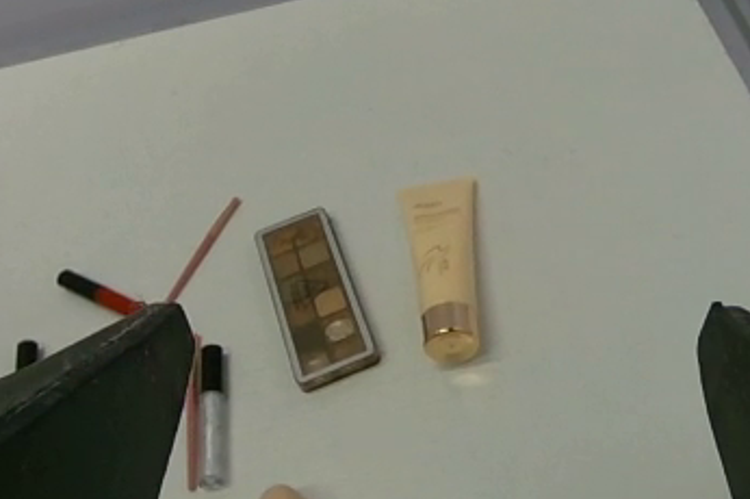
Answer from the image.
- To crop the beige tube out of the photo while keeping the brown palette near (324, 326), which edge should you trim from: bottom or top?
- Top
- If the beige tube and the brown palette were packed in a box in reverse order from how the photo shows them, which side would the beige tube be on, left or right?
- Left
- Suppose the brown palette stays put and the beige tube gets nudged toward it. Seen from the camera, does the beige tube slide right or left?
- Left
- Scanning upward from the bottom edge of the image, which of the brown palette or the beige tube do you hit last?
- The beige tube
